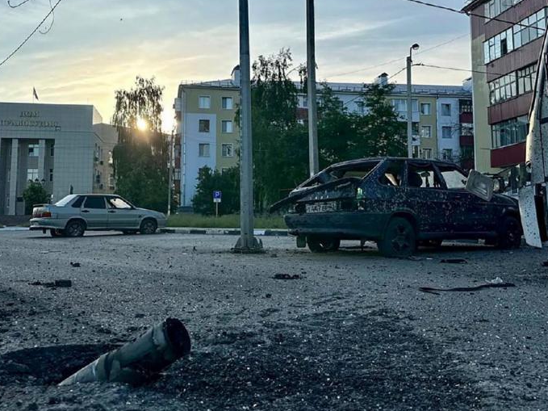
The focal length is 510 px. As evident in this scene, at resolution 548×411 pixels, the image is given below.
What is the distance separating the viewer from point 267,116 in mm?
37965

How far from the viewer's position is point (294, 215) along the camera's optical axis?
27.4ft

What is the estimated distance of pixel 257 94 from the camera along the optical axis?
38195mm

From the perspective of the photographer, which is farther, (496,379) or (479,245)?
(479,245)

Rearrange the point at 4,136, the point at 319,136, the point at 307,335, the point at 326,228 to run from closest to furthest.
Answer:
the point at 307,335 → the point at 326,228 → the point at 319,136 → the point at 4,136

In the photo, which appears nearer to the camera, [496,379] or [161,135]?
[496,379]

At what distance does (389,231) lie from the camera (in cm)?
766

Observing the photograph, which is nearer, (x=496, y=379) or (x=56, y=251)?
(x=496, y=379)

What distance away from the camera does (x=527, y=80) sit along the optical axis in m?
29.9

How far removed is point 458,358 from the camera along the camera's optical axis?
8.03ft

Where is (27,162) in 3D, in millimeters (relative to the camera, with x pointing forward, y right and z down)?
(64246, -31752, -5527)

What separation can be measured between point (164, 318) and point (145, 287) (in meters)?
1.41

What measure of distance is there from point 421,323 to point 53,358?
2118mm

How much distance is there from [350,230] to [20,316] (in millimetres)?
5076

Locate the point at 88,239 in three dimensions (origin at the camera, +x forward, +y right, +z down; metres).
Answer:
(14.91, -5.52, 1.00)

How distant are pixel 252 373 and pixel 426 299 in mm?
2302

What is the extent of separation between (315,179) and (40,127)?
6314 cm

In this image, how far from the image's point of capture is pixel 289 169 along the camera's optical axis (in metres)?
32.5

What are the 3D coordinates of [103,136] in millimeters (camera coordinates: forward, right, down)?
(76939, -26132, -10535)

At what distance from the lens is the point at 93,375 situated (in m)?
2.01

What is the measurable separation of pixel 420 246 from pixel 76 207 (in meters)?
11.9

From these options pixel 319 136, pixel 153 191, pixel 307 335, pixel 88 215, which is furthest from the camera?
pixel 153 191

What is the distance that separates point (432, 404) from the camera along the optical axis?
6.06ft
